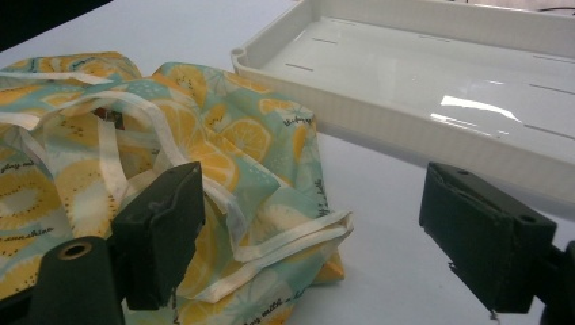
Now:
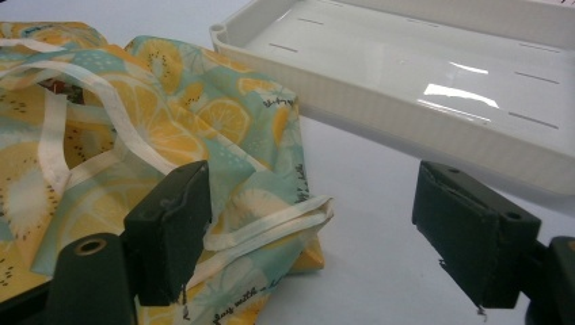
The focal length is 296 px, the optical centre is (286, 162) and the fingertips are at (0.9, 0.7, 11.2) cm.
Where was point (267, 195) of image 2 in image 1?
[290, 210]
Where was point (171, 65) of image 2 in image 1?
[196, 88]
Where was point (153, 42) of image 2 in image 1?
[180, 67]
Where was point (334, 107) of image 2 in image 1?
[349, 123]
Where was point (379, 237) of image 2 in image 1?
[397, 249]
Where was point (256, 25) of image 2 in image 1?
[273, 46]
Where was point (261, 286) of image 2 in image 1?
[286, 297]
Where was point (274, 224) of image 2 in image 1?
[297, 236]
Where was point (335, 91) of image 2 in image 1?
[350, 108]
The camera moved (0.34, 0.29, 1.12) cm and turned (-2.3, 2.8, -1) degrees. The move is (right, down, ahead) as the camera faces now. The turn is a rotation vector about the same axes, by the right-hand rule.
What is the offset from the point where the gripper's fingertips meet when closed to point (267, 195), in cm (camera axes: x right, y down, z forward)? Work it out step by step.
Same point in image 1: (290, 210)
Lens distortion: small
Corrected for the turn = (290, 210) rotated by (2.3, -2.8, 1) degrees = (275, 198)
Parallax in x = 275 - 267 = 8 px, too small to triangulate
Depth ≈ 15.7 cm
Right of the camera = (x - centre x) * depth / focal length = (267 - 286) * 15.7 / 296 = -1.0 cm
Down from the camera = (y - centre y) * depth / focal length = (195 - 162) * 15.7 / 296 = 1.8 cm
From the fingertips = (right, down, depth) - fingertips = (-1.0, 1.8, 15.7) - (0.9, 0.7, 11.2) = (-1.9, 1.1, 4.5) cm
Between the fingers? no
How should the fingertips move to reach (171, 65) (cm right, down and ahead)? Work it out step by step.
Same point in image 1: (196, 88)
Lens distortion: small
Corrected for the turn = (196, 88) rotated by (2.3, -2.8, 1) degrees = (180, 72)
Parallax in x = 180 - 171 = 9 px, too small to triangulate
Depth ≈ 23.7 cm
Right of the camera = (x - centre x) * depth / focal length = (171 - 286) * 23.7 / 296 = -9.2 cm
Down from the camera = (y - centre y) * depth / focal length = (65 - 162) * 23.7 / 296 = -7.8 cm
From the fingertips = (right, down, depth) - fingertips = (-9.2, -7.8, 23.7) - (0.9, 0.7, 11.2) = (-10.1, -8.5, 12.5) cm
Between the fingers? no
